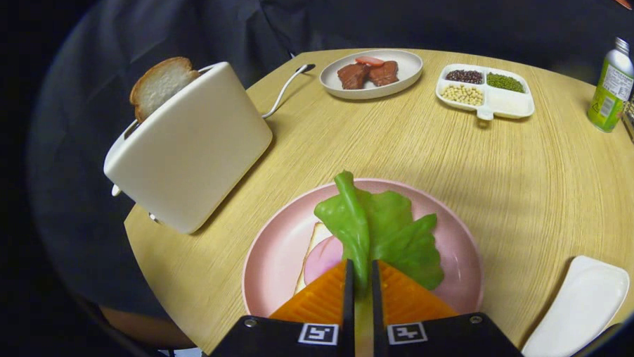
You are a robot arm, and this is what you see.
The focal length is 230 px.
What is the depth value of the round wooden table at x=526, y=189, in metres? 0.169
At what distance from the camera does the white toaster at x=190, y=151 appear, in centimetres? 24.4
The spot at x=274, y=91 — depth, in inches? 21.1
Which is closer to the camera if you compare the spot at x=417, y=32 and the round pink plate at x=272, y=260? round pink plate at x=272, y=260
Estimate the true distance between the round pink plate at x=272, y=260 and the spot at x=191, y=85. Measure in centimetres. 23.1
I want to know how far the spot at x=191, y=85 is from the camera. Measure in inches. 8.5
